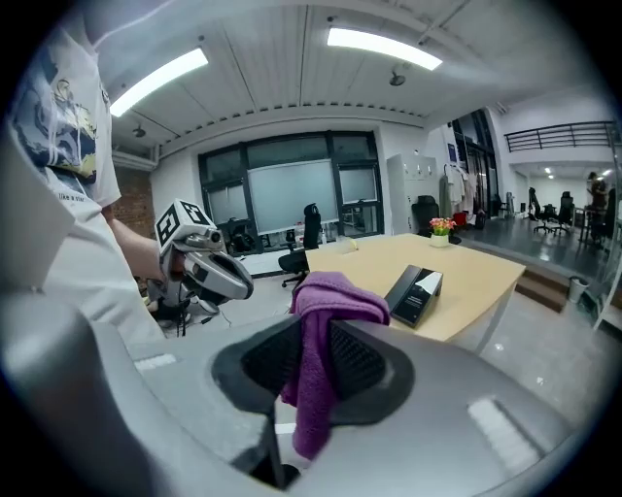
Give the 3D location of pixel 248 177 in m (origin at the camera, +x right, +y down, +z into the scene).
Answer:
(-1.205, -1.235, 2.410)

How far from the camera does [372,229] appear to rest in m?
2.98

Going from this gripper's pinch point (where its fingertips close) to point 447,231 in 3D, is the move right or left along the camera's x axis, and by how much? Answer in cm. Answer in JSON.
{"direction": "right", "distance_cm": 84.5}

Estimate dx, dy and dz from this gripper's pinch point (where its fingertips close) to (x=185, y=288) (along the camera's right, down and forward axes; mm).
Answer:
(-200, 17, 80)

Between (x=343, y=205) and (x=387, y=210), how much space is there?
853mm

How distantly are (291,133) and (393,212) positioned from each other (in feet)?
7.71

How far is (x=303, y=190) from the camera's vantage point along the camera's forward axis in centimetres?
260.4

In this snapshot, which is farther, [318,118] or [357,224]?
[357,224]

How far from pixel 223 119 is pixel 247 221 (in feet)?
6.03

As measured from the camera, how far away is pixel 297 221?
2.70 meters

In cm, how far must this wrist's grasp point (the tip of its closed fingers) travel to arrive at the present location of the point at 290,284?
208.0

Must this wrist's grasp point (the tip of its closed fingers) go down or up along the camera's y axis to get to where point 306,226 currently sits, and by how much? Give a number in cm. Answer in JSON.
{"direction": "up", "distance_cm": 31.0}

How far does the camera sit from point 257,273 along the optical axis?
8.090 feet

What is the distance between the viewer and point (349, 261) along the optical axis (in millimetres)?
825

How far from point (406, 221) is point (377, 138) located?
1711mm

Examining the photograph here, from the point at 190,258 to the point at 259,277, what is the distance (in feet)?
8.20

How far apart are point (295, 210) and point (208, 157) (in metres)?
2.05

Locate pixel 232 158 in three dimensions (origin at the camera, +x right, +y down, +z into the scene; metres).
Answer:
(-1.535, -1.621, 2.327)

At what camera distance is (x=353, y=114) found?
2.02 metres

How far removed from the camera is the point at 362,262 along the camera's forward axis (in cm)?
78.4

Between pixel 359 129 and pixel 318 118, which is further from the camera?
pixel 359 129

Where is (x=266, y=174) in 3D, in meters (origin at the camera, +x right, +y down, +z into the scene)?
(-0.870, -1.287, 2.458)

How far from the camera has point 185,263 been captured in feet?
0.56

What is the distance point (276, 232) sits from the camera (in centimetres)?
267.9
